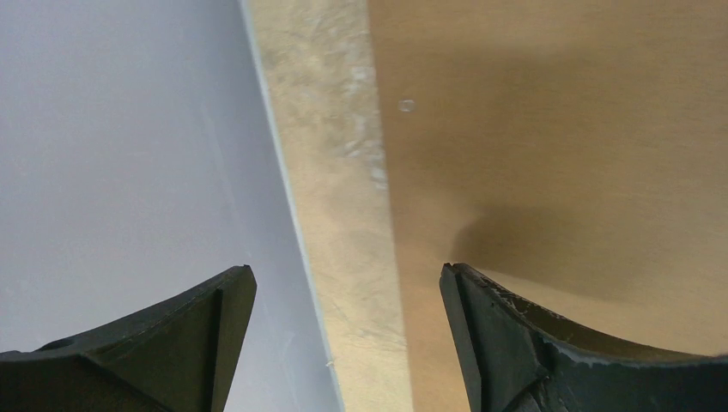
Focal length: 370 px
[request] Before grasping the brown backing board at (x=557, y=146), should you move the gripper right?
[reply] Yes
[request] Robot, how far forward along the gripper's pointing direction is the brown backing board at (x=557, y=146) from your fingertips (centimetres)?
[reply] 1.6 centimetres
